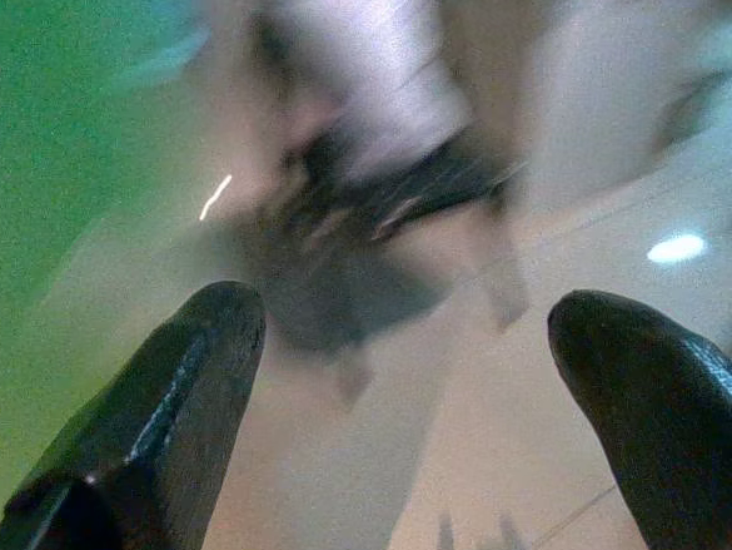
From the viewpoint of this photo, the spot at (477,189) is 0.884 meters away.
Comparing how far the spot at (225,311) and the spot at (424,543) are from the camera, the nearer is the spot at (225,311).
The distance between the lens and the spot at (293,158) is 0.963 meters.
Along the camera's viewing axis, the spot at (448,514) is 0.823 meters out.
